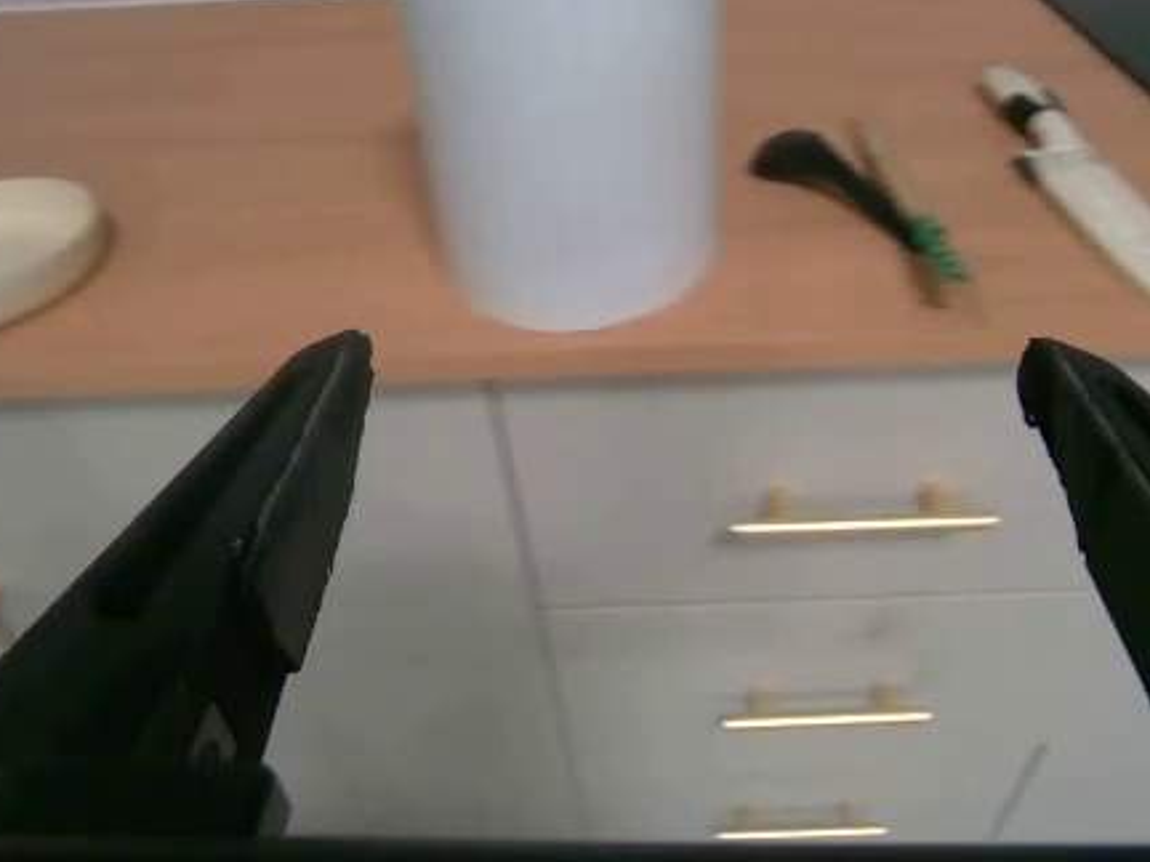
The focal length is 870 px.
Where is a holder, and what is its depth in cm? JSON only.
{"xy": [552, 105], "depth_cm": 33.8}
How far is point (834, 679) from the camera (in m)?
0.64
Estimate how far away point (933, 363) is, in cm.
41.2
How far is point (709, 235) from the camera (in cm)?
43.2
